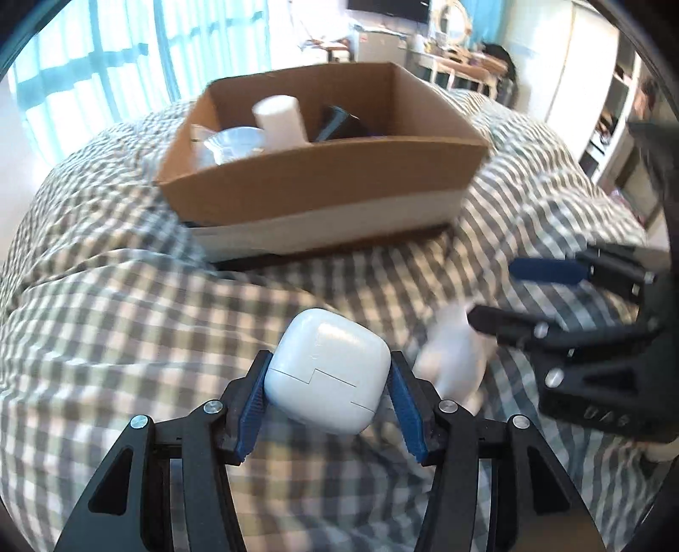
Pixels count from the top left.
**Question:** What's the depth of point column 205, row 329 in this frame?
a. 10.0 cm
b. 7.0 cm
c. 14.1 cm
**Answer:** c.

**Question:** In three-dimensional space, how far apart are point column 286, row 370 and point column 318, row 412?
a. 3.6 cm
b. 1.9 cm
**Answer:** b.

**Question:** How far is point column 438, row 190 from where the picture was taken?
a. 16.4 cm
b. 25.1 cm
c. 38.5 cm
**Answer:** a.

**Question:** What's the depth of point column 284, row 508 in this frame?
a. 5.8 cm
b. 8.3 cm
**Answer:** b.

